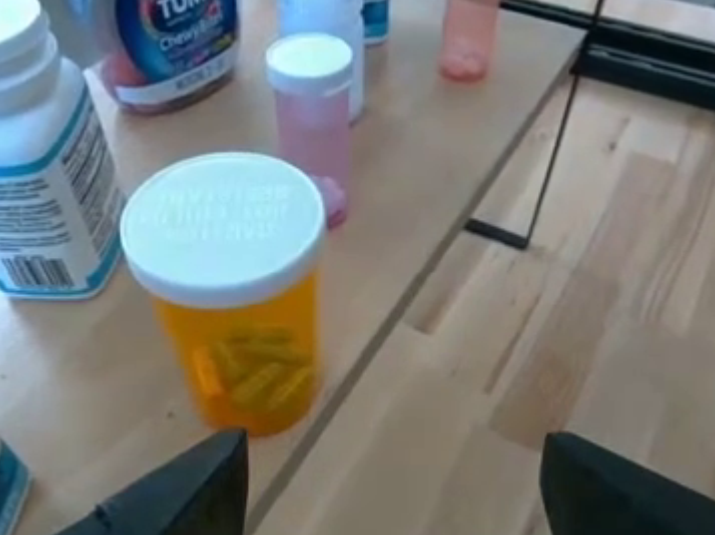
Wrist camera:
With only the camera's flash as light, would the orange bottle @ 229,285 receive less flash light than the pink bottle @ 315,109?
no
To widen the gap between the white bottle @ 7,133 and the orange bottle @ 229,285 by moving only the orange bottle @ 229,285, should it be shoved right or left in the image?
right
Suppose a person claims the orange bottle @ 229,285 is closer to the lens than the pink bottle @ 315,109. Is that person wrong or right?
right
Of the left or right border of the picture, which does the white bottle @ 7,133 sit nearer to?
left
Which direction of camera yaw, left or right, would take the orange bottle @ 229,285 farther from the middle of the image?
right
